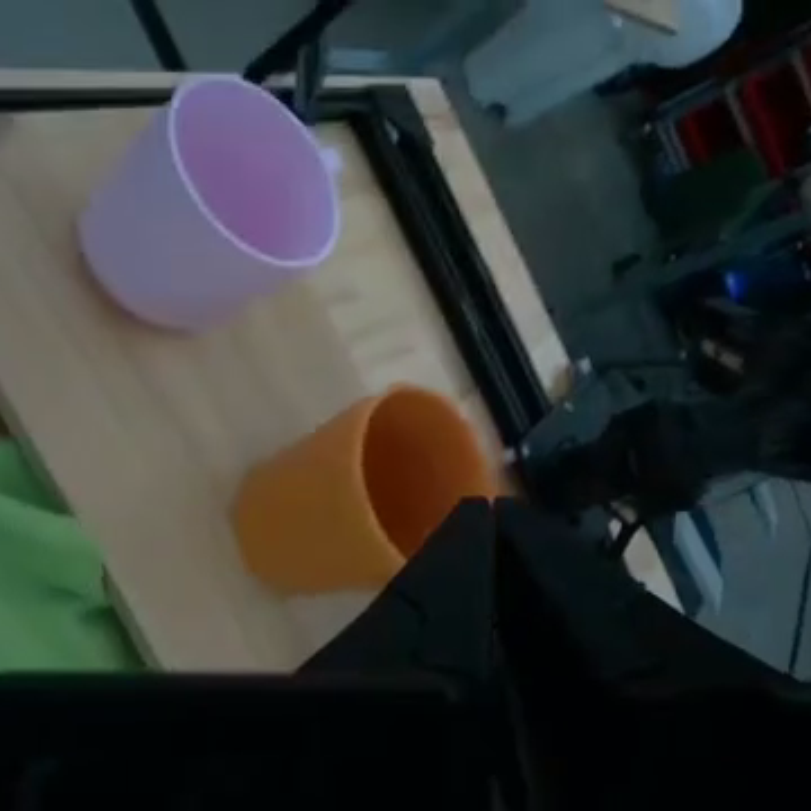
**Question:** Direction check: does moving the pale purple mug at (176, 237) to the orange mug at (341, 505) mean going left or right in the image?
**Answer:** right

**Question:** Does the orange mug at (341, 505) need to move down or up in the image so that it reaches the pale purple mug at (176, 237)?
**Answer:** up

